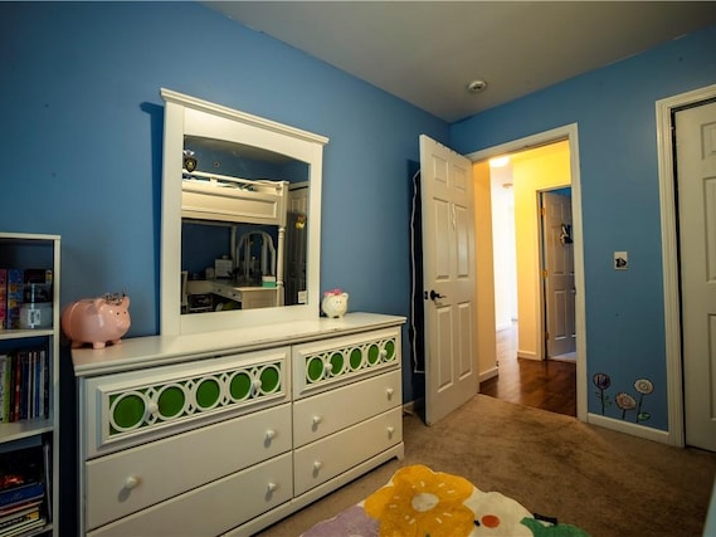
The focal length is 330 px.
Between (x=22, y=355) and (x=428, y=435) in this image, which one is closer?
(x=22, y=355)

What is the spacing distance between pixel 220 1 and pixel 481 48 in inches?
61.6

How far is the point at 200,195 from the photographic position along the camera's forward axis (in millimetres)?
1651

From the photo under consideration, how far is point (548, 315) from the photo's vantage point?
165 inches

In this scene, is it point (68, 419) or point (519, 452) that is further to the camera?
point (519, 452)

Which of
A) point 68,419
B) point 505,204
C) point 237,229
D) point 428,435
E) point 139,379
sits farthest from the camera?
point 505,204

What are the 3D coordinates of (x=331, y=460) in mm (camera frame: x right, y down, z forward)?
(-129, 940, 1613)

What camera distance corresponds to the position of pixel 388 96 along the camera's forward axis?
8.64 feet

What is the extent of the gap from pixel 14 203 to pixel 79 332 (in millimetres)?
566

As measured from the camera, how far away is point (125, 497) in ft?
3.60

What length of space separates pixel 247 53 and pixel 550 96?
2.25m

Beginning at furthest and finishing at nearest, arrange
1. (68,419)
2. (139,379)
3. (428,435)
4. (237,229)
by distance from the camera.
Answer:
(428,435) → (237,229) → (68,419) → (139,379)

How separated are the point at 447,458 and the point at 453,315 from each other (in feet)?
3.43

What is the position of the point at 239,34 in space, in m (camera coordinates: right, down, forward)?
(-0.66, -1.31, 1.85)

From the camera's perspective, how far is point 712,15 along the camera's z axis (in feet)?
6.25

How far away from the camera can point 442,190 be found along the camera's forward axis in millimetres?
2601

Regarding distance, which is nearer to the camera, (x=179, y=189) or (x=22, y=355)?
(x=22, y=355)

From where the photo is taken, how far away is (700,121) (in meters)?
2.05

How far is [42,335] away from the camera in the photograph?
1096 millimetres

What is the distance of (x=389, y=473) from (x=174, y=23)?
2.59 m

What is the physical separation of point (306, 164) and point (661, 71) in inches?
92.6

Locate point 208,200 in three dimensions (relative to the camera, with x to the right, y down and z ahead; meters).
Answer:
(-0.76, -0.35, 1.68)

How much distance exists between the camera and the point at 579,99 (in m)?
2.46
